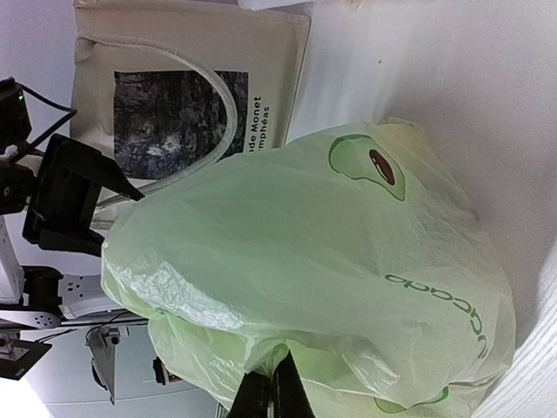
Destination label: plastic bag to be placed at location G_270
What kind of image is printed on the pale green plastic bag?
The bag is printed with a picture of a halved avocado with a brown stone.

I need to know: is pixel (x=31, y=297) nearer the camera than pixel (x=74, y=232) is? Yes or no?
No.

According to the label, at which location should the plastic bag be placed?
Location G_270

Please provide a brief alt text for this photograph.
A black gripper holds a translucent pale green plastic bag on a white surface, with a cream canvas bag nearby.

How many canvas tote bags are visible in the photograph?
One canvas tote bag

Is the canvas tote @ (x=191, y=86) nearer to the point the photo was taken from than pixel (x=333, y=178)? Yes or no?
No.

